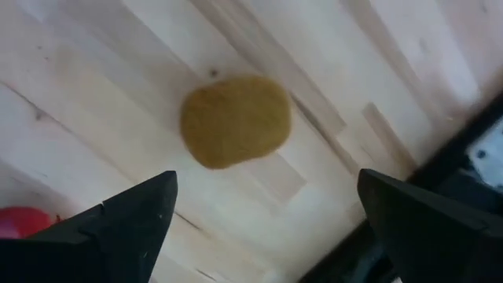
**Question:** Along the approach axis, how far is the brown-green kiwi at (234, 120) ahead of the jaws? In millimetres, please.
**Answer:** Approx. 45 millimetres

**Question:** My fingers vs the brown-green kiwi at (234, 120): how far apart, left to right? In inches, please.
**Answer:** Left by 0.8 inches

